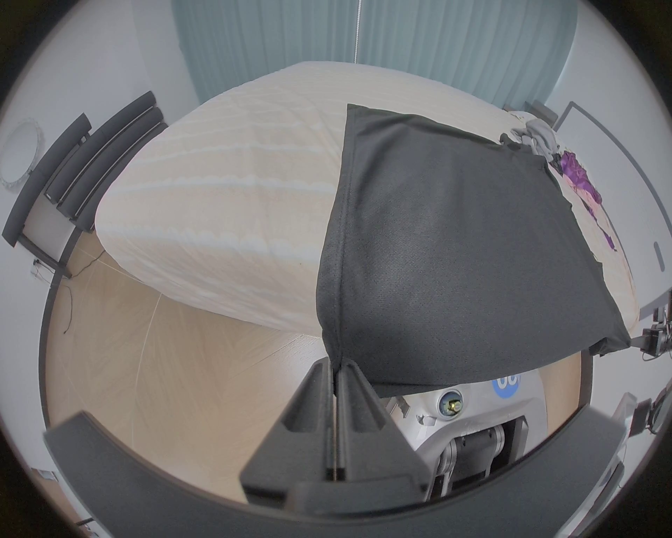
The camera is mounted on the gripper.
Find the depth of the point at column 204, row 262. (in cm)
I'd estimate 19 cm.
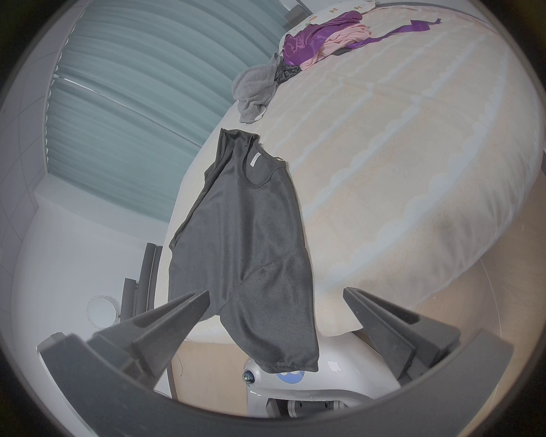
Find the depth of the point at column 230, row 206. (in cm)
I'd estimate 29 cm.
